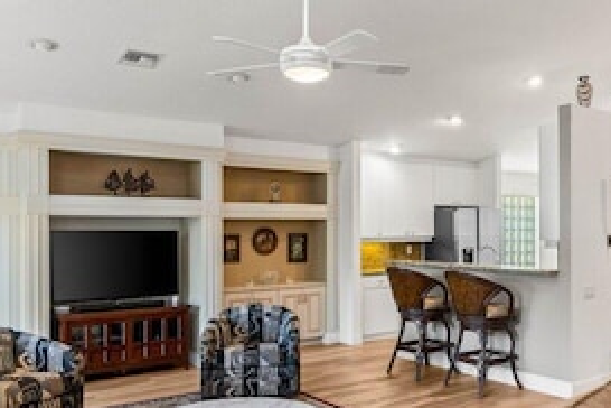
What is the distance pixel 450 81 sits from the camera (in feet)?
20.2

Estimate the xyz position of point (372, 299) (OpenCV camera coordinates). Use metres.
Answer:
(0.91, 1.24, 8.14)

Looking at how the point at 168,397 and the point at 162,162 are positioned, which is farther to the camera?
the point at 162,162

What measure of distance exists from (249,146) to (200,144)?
0.87 m

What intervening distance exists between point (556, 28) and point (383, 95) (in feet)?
6.30

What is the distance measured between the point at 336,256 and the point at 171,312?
2248 mm

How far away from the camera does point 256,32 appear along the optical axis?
4.92m

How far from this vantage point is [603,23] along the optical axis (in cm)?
498

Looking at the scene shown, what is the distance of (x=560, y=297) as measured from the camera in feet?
16.6

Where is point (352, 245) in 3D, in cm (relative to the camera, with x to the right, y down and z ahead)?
(63, 53, 793)

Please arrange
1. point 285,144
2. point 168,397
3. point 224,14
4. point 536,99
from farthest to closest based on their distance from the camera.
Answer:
point 285,144 > point 536,99 > point 168,397 > point 224,14

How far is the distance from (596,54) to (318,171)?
361cm

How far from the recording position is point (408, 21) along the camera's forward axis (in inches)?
192

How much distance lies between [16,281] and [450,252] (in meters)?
5.19

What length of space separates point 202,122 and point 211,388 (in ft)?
9.51

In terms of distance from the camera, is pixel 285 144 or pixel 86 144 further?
pixel 285 144

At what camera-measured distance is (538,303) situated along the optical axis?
530cm

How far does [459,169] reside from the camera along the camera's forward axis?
9.08m

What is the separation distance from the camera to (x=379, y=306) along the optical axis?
818 cm

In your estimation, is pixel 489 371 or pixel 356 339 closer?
pixel 489 371

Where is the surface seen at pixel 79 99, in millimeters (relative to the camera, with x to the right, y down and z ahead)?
(-1948, -907, 6218)

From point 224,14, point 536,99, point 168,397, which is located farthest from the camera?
point 536,99

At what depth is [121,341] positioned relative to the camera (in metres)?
6.49
